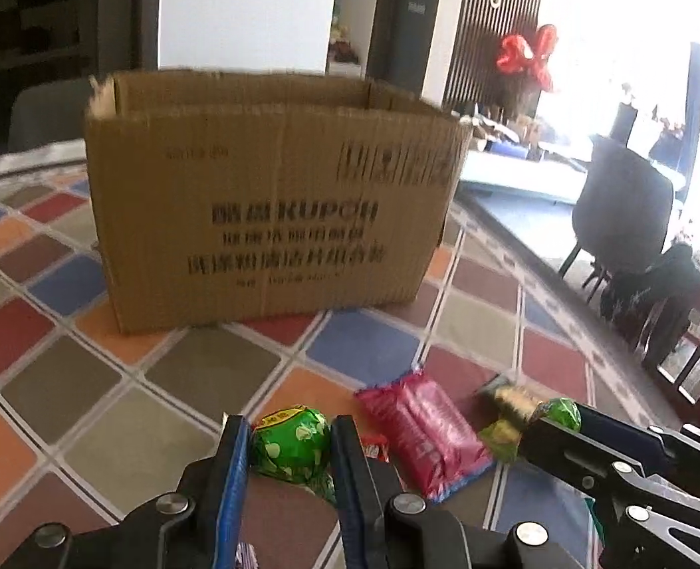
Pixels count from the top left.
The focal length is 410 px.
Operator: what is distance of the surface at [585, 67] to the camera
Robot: 253.2 centimeters
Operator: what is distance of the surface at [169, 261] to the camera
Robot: 22.3 centimeters
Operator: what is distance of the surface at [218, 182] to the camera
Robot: 20.5 centimeters
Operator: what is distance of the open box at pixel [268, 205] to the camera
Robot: 22.6 centimeters
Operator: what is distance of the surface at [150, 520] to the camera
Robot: 6.4 centimeters
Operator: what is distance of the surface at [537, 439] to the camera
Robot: 14.2 centimeters
